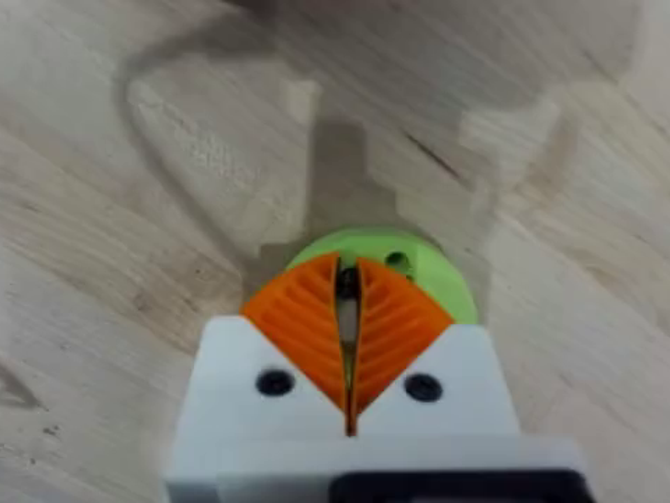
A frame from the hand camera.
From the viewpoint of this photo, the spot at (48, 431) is 245 mm away.
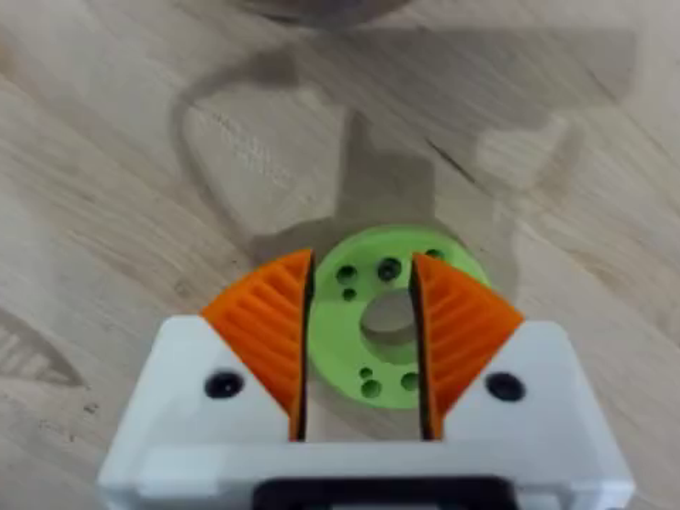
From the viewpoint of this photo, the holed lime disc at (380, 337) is 257 mm away.
